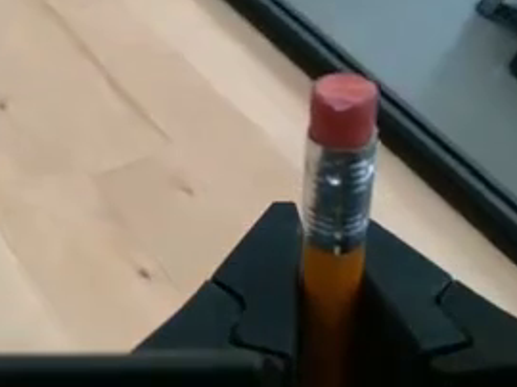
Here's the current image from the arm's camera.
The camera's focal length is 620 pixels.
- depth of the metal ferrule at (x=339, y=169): 7.3 cm.
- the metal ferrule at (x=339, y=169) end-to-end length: 1.3 cm.
